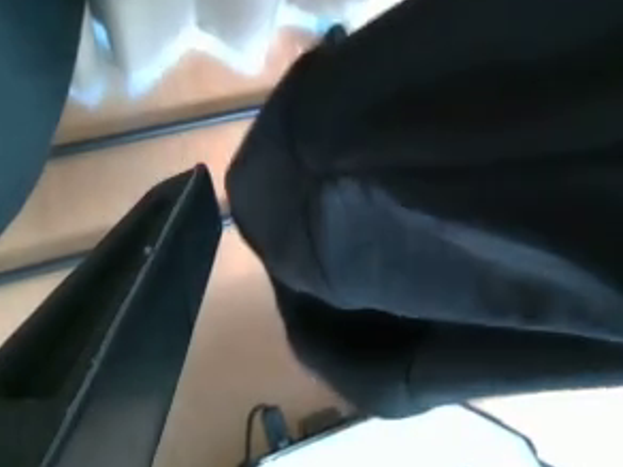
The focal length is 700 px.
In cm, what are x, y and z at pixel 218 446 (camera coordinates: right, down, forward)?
(-12.6, 30.2, 102.8)

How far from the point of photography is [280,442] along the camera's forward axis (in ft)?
3.327

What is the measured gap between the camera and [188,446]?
1.019 metres

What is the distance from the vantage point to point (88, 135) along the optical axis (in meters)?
1.107

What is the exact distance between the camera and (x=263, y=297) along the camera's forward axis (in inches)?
43.08

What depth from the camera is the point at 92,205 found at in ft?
3.568

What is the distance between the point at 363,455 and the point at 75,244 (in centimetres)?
53.0

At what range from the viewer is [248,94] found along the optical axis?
3.835 ft

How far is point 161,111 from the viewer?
44.63 inches

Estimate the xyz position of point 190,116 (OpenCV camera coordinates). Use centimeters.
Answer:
(-18.5, -18.7, 114.1)

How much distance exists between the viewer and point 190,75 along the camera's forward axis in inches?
45.45

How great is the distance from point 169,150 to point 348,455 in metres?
0.553

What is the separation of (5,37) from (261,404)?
80.1 centimetres

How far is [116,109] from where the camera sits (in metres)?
1.122

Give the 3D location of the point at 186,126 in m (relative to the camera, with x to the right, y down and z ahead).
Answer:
(-0.190, -0.168, 1.133)
